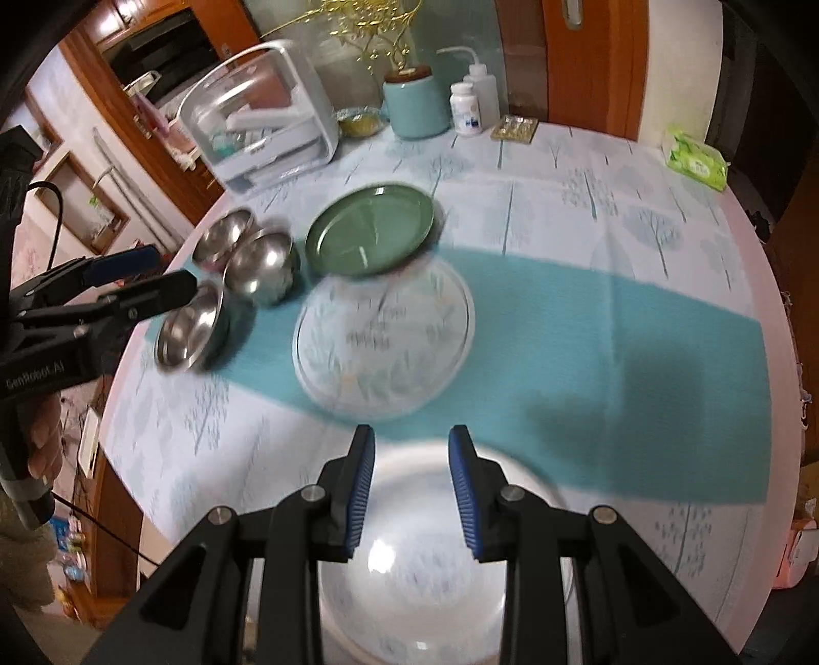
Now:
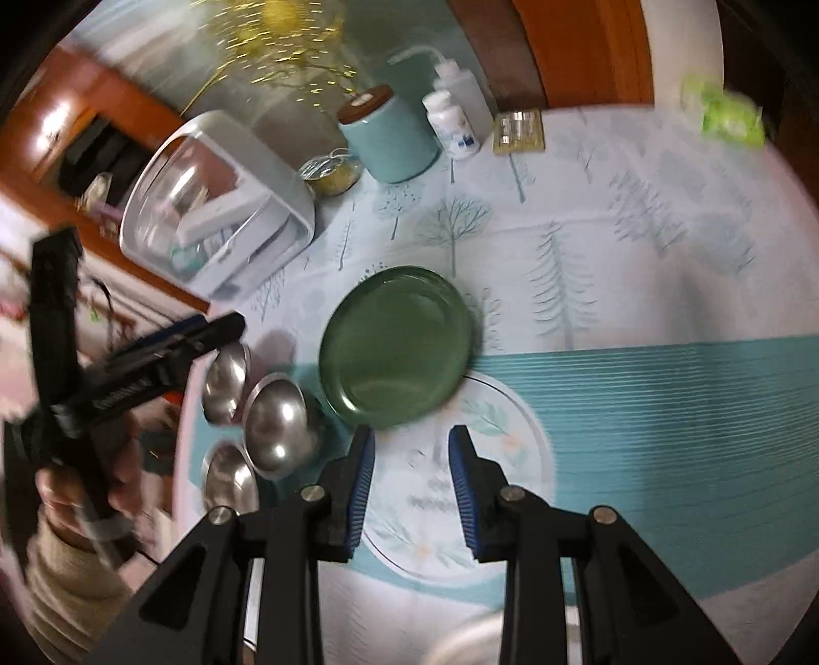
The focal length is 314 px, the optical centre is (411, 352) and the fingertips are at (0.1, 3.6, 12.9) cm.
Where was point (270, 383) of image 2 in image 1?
[267, 234]
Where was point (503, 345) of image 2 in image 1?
[454, 241]
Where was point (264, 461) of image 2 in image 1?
[237, 289]
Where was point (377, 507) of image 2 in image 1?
[319, 343]
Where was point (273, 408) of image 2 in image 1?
[262, 250]
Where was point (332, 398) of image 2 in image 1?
[311, 257]
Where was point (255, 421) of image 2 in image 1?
[243, 256]
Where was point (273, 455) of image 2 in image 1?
[246, 286]
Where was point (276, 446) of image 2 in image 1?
[250, 283]
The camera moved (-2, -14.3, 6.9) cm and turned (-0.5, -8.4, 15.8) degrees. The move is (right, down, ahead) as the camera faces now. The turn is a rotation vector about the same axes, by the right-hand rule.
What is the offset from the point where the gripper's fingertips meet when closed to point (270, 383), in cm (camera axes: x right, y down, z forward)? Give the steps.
In image 1: (267, 234)
Lens distortion: too large to triangulate
Depth by eye: about 32.0 cm
Right of the camera: about -15.5 cm
Down from the camera: about 3.5 cm
Offset = (right, down, depth) - fingertips = (-15.5, 3.5, 32.0) - (0.1, 3.6, 12.9) = (-15.6, -0.1, 19.1) cm
Is that point where the fingertips would close? no
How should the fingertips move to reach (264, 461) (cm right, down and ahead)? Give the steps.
In image 1: (237, 289)
Lens distortion: too large to triangulate
Depth by eye: about 30.2 cm
Right of the camera: about -16.0 cm
Down from the camera: about 11.9 cm
Offset = (right, down, depth) - fingertips = (-16.0, 11.9, 30.2) - (0.1, 3.6, 12.9) = (-16.1, 8.3, 17.3) cm
Is that point where the fingertips would close? no
